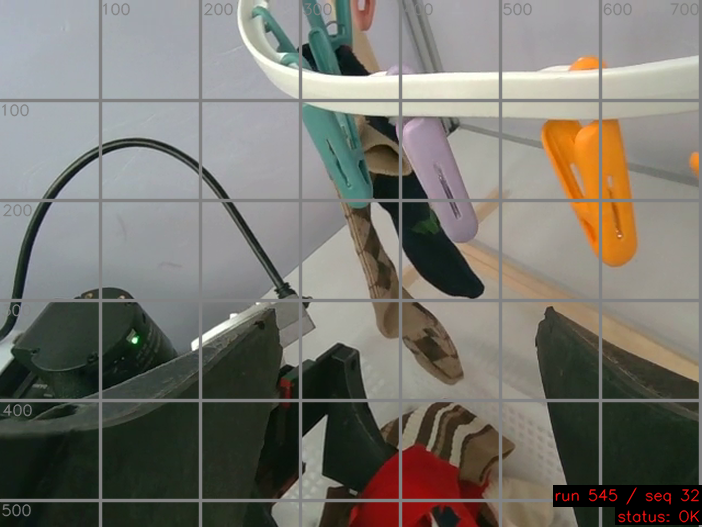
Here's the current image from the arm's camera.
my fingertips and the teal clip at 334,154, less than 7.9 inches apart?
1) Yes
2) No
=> 1)
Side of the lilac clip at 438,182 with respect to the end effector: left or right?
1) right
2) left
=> 1)
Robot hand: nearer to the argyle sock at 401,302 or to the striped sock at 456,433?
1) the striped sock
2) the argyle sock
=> 2)
